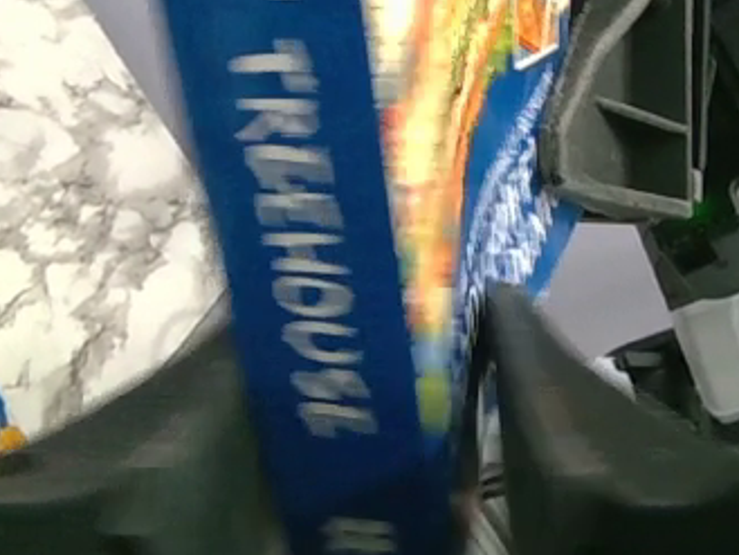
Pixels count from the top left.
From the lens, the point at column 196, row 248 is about 28in away.
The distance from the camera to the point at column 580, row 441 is 3in.
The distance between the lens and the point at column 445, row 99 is 4in.
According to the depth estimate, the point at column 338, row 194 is 4in from the camera.
